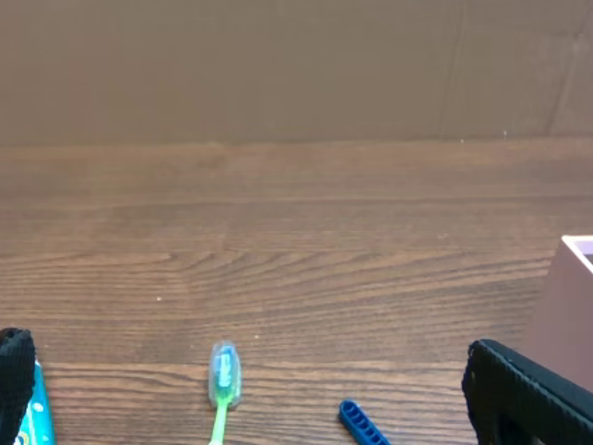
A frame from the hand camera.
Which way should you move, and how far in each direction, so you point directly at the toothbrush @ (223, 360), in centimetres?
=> Left by 1.4 cm, then down by 13.8 cm
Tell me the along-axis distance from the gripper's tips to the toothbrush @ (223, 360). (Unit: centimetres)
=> 13.1 cm
